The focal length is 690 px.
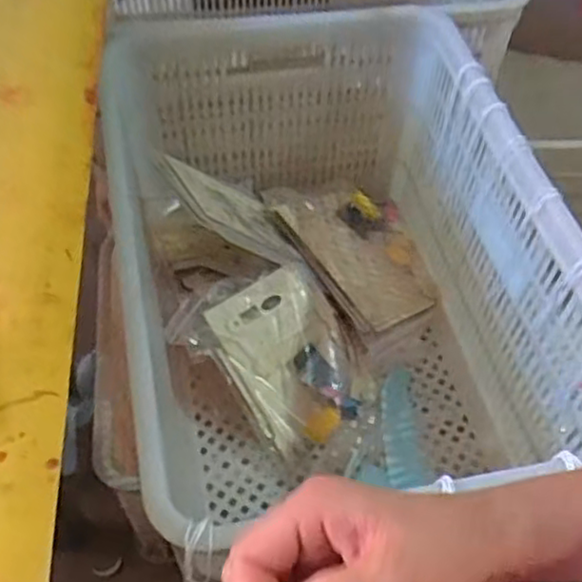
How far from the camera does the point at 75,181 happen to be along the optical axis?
0.549 metres

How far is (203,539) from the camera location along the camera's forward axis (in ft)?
1.473

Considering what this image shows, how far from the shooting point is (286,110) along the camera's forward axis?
975 millimetres

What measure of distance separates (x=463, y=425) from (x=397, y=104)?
1.459ft

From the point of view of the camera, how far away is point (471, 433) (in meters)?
0.842

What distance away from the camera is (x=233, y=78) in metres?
0.928

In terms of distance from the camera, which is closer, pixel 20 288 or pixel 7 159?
pixel 20 288

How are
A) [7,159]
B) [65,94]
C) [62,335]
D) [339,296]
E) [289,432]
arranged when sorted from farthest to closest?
[339,296] > [289,432] > [65,94] > [7,159] > [62,335]

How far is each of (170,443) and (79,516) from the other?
367mm

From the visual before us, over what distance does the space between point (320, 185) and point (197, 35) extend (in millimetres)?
278

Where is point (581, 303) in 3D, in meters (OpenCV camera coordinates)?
(0.262, 0.012, 0.618)

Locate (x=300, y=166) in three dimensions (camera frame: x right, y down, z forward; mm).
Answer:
(14, -184, 1039)

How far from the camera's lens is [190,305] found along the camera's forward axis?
86.2 cm

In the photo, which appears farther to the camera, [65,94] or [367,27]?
[367,27]

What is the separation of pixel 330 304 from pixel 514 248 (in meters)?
0.251

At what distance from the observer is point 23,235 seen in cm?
50.6

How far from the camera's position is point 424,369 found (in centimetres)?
91.3

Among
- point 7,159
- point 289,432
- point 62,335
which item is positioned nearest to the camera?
point 62,335

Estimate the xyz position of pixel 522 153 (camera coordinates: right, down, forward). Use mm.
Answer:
(232, -137, 694)

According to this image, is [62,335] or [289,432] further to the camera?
[289,432]

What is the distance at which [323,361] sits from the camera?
0.838 meters

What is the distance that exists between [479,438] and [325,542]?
0.579 metres

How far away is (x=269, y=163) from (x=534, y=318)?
47.8cm
